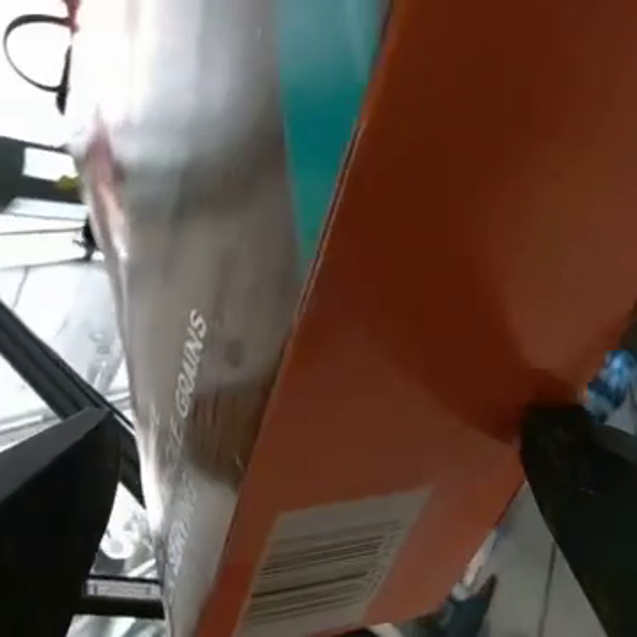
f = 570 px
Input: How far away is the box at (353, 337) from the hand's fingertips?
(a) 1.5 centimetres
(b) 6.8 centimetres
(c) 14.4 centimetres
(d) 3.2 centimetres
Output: d
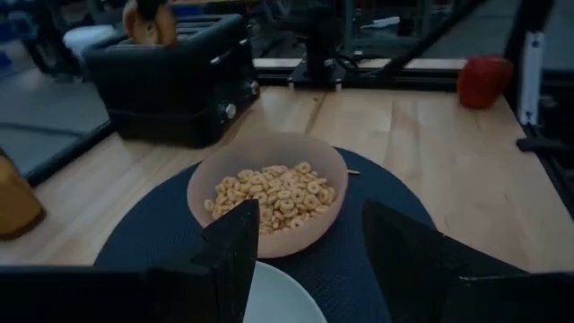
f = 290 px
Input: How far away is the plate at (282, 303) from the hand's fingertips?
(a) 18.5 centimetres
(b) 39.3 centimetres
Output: a
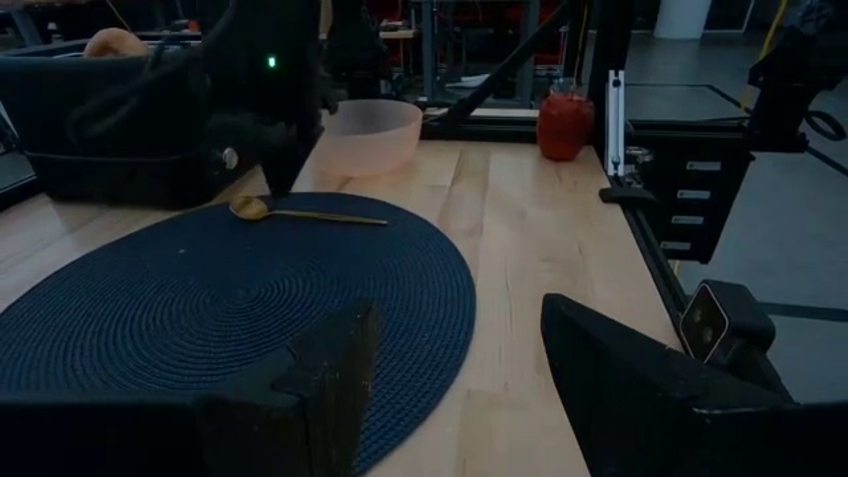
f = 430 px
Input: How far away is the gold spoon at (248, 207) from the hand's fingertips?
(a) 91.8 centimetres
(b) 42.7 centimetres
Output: b
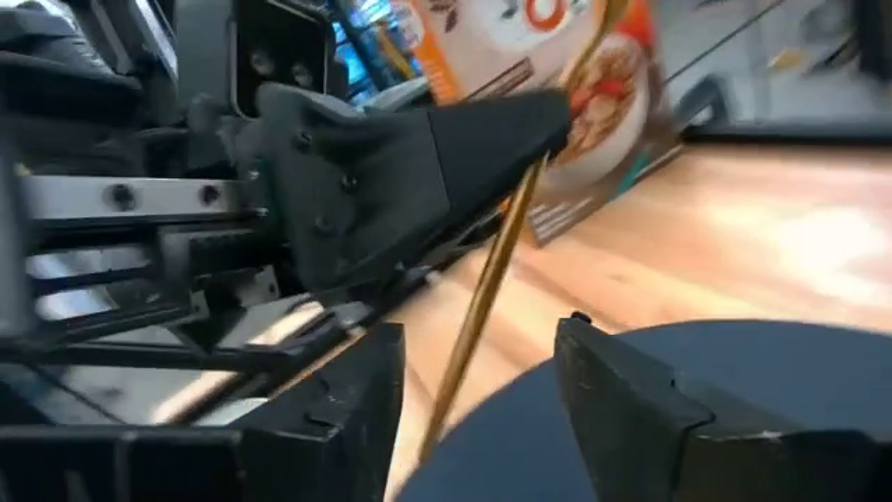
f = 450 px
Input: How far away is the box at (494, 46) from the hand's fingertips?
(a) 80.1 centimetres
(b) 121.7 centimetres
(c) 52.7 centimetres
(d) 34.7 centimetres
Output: d
